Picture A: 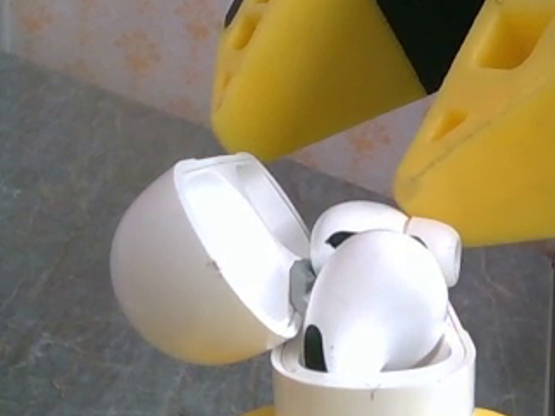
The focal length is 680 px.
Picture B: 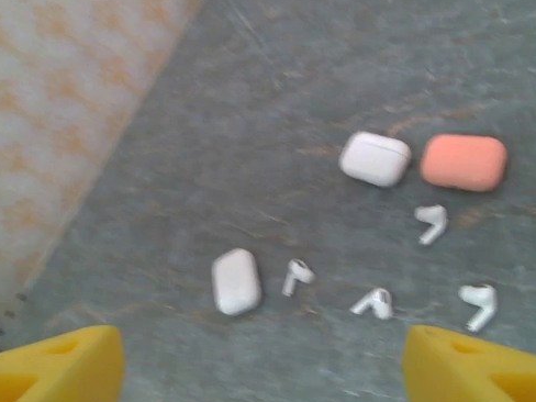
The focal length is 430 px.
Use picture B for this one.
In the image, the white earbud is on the right.
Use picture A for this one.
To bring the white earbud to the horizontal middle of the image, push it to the left.
